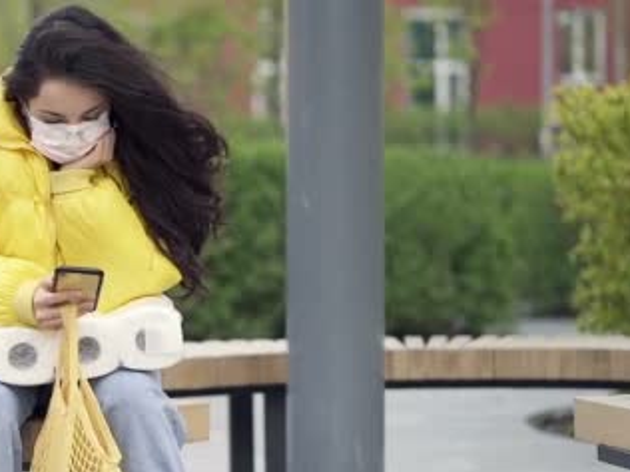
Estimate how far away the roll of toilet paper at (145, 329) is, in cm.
477.0
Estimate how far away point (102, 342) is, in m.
4.707
